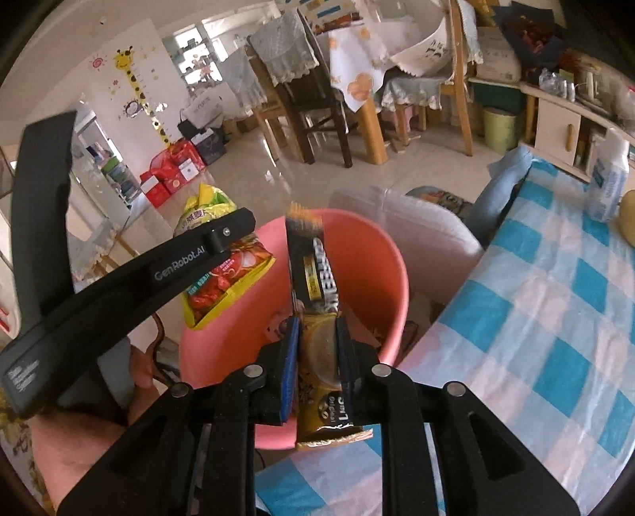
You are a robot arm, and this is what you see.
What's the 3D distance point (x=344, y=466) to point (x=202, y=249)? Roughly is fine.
174mm
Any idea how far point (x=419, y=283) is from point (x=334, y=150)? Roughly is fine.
1469mm
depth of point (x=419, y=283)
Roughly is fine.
296mm
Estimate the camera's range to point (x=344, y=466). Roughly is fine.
133mm
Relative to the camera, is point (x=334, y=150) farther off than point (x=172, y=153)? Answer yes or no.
No
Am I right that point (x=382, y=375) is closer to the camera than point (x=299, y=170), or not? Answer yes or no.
Yes
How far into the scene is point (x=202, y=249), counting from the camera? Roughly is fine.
92mm
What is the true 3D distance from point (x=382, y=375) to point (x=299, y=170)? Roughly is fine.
1584mm
